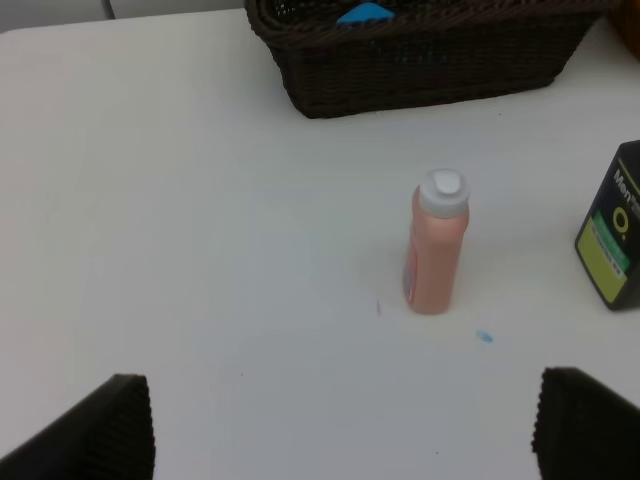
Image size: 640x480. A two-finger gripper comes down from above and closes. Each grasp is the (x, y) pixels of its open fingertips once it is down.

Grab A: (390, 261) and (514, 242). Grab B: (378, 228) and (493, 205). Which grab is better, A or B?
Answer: B

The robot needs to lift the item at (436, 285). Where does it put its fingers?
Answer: [[391, 215], [486, 228]]

